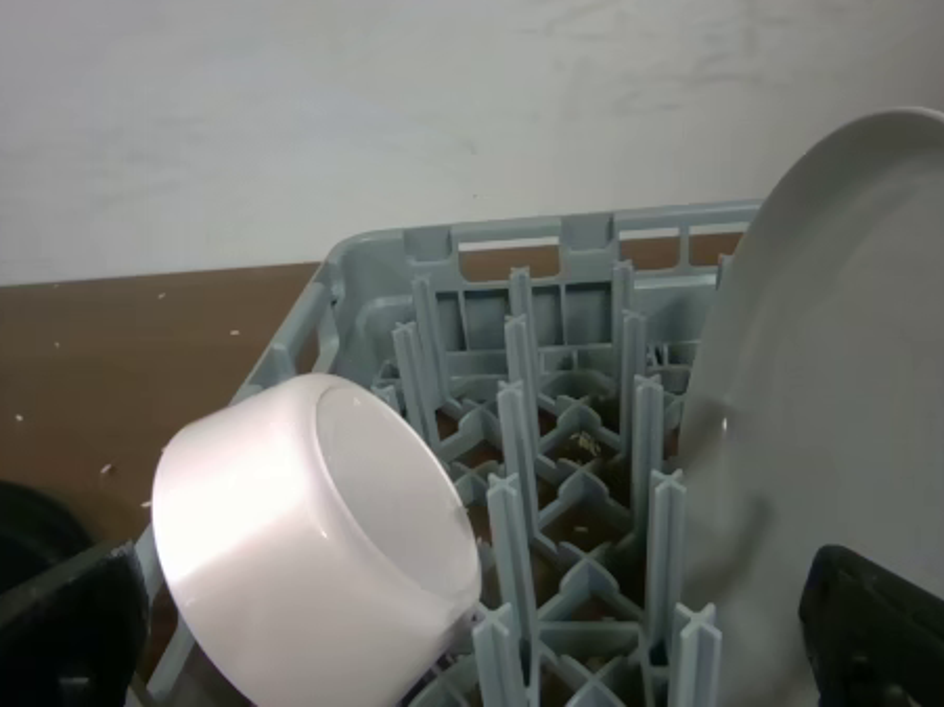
Question: How much space is there between your fingertips and the white cup, in mm? Number only.
Answer: 106

